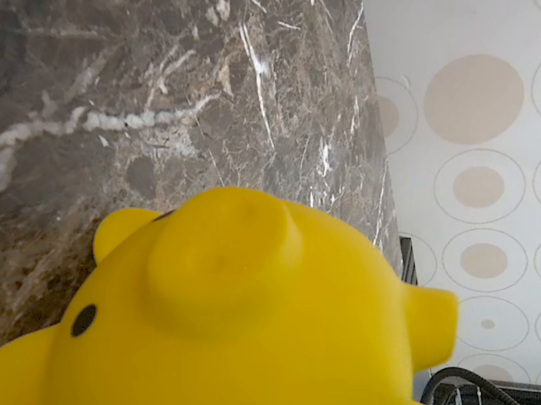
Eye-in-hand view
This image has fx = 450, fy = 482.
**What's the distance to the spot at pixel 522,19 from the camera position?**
roughly 21.1 inches

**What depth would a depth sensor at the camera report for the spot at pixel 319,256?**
roughly 3.9 inches

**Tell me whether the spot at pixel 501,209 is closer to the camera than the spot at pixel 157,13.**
no

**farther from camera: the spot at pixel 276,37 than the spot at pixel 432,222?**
no

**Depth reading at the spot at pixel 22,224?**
roughly 4.8 inches

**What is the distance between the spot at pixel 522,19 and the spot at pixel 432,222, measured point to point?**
roughly 10.3 inches

